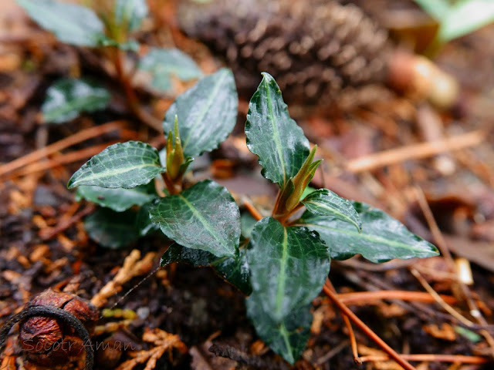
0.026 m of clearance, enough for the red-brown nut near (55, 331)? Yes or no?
Yes.
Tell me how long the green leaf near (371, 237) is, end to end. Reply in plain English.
Around 0.024 m long.
